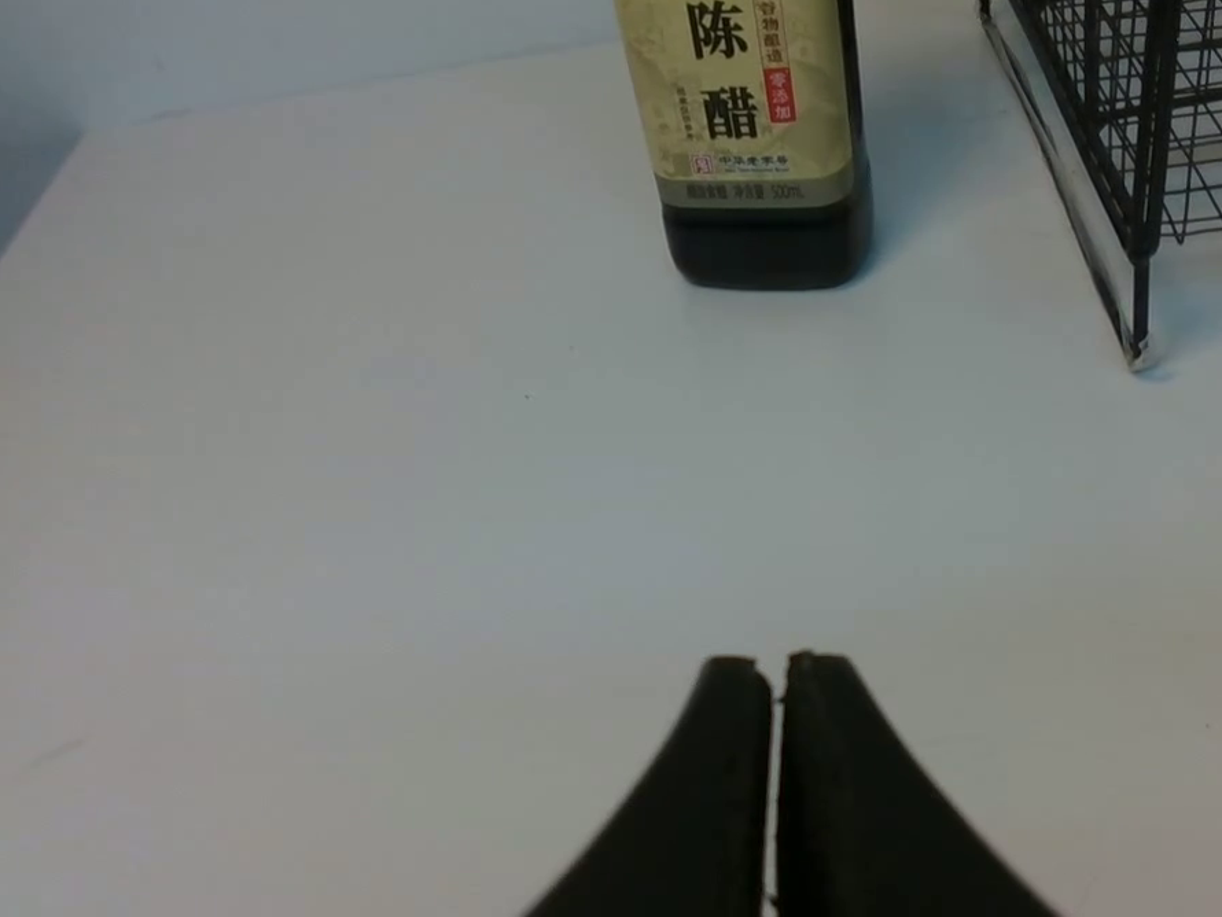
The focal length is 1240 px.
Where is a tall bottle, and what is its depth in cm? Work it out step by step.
Position in the image: (759, 137)
Edge pixels: (638, 115), (860, 93)
Span in pixels = √((860 - 638)² + (115 - 93)²) = 223 px
Actual span ≈ 6.1 cm
Distance from the camera = focal length × actual span / span in pixels = 1240 × 6.1 / 223 = 33.9 cm
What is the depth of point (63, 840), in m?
0.277
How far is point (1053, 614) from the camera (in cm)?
28.1
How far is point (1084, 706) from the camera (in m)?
0.262
